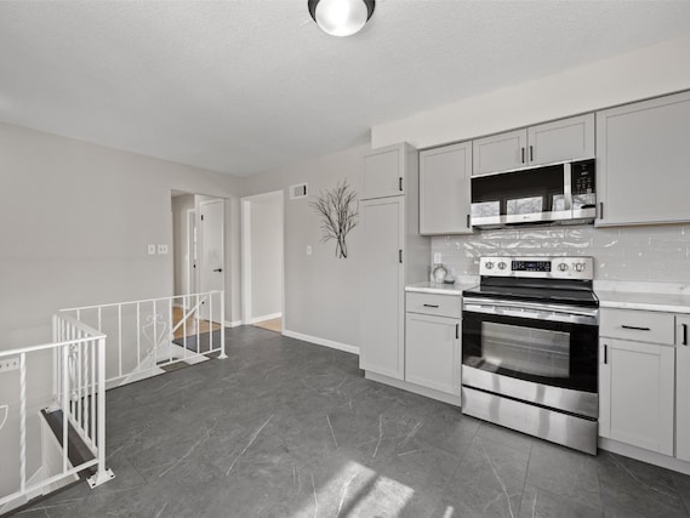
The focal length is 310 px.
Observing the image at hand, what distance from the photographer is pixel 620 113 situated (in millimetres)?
2126

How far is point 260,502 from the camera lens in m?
1.57

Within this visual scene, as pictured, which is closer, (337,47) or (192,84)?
(337,47)

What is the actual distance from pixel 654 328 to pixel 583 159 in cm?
116

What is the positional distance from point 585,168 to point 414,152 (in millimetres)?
1308

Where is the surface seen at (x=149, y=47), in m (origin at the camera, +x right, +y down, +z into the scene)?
(-1.22, -1.31, 1.91)

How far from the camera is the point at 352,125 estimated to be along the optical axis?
3182mm

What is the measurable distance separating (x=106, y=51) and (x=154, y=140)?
63.9 inches

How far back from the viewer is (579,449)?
6.59ft

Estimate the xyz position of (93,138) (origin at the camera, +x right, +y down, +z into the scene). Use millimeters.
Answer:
(-2765, -1321, 3357)

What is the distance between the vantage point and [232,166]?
460cm

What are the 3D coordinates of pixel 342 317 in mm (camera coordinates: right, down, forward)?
(-39, 747, 4012)

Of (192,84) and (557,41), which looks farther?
(192,84)

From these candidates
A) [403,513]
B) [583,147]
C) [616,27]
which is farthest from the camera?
[583,147]

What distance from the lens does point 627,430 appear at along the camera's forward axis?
1915mm

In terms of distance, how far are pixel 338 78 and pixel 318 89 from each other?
217 mm

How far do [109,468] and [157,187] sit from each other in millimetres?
3313

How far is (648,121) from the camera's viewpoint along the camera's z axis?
2.06m

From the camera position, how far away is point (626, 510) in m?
1.56

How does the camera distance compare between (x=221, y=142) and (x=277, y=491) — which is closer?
(x=277, y=491)

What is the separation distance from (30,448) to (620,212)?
5.26m

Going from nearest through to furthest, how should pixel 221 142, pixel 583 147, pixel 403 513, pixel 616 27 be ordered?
pixel 403 513, pixel 616 27, pixel 583 147, pixel 221 142

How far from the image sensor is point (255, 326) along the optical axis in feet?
16.9
